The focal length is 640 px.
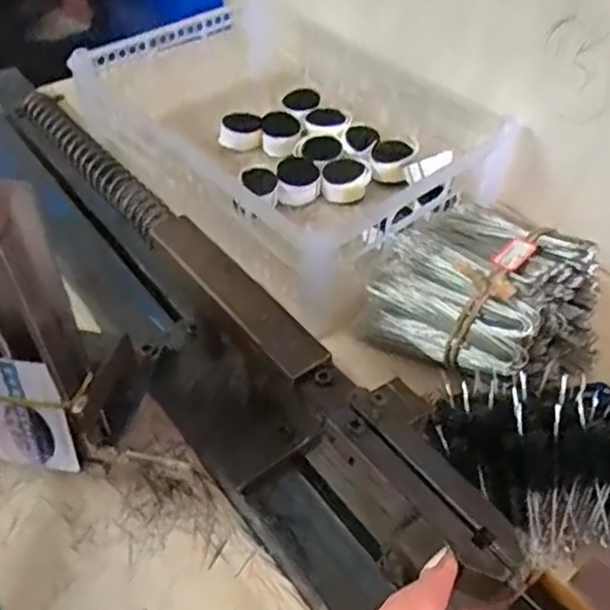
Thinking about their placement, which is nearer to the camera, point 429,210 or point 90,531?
point 90,531

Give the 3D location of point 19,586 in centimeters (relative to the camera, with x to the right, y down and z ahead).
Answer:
(-19.0, 18.8, 42.9)

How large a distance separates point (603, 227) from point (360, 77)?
32.1cm

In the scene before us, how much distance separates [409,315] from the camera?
557 millimetres

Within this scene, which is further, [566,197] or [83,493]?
[566,197]

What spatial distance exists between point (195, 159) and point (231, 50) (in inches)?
8.99

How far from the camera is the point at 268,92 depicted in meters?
0.819

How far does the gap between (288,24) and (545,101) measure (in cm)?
34.3

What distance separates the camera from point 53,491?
0.482 metres

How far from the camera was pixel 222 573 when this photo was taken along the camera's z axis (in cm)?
44.4

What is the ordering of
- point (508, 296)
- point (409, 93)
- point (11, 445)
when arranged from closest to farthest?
point (11, 445), point (508, 296), point (409, 93)

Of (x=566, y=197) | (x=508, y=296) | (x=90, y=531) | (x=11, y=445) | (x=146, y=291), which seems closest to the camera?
(x=11, y=445)

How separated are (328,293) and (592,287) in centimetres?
22.6

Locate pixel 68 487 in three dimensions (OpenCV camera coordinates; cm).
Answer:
(-17.9, 13.8, 48.7)

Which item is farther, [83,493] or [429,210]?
[429,210]

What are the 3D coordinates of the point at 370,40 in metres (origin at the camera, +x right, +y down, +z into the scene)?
(0.074, -0.299, 0.732)

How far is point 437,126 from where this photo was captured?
2.273 ft

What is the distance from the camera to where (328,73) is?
77.3 centimetres

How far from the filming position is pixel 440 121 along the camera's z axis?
2.266 feet

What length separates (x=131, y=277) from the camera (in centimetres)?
57.2

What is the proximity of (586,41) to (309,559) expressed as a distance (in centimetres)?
47.6

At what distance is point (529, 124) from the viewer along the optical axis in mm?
623

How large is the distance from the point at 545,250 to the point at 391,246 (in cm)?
13.4
